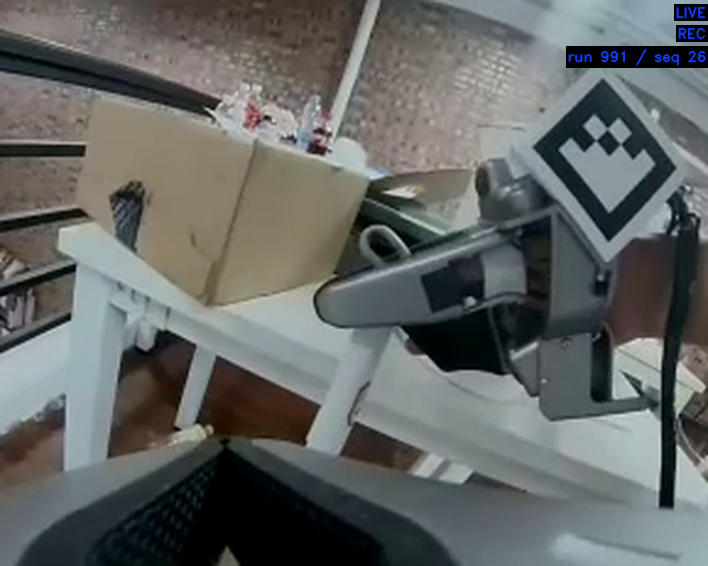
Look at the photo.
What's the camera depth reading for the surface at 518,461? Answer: 0.3 metres
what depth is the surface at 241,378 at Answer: 1.4 metres
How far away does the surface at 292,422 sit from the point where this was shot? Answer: 1.3 metres
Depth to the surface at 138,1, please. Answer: 2.7 metres
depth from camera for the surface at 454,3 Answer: 2.7 metres
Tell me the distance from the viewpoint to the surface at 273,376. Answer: 0.3 metres
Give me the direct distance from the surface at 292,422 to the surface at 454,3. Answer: 3.3 metres
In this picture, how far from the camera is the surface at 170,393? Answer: 1.1 metres
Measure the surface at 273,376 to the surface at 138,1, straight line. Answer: 4.2 metres
